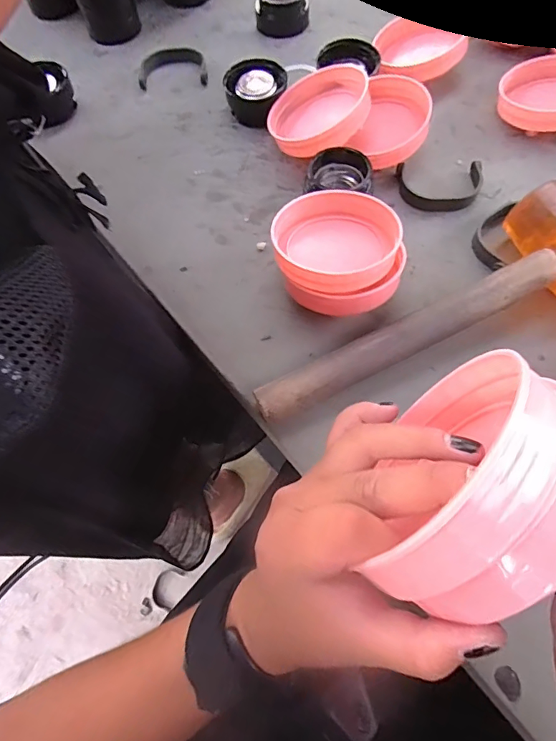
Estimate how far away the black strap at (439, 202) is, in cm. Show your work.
Edge pixels: (397, 183), (483, 179)
True size ≈ 7.8 cm
Size in pixels = sqrt((483 - 397)^2 + (183 - 179)^2) = 86 px
Focal length ≈ 450 px
Distance = focal length * true size / size in pixels = 450 * 7.8 / 86 = 40.8 cm
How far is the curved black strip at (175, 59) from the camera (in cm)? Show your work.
Edge pixels: (138, 72), (206, 66)
True size ≈ 7.3 cm
Size in pixels = sqrt((206 - 138)^2 + (72 - 66)^2) = 68 px
Distance = focal length * true size / size in pixels = 450 * 7.3 / 68 = 48.3 cm
